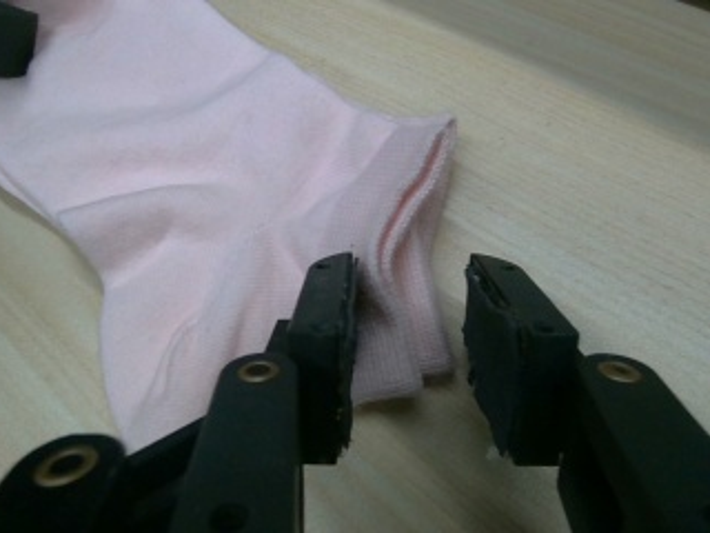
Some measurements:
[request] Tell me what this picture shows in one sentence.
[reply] A black gripper with two open fingers is positioned at the ribbed edge of a pale pink piece of fabric lying on a light wood-grain surface.
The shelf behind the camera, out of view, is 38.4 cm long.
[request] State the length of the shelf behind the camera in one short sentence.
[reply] The shelf behind the camera is 38.4 cm long.
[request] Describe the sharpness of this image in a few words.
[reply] Slightly soft and blurry
[request] Determine whether the ribbed cuff at (407, 287) is located at a distance greater than 20cm from the camera. Format: JSON
[reply] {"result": false}
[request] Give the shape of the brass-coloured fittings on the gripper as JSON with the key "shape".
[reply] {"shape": "round"}
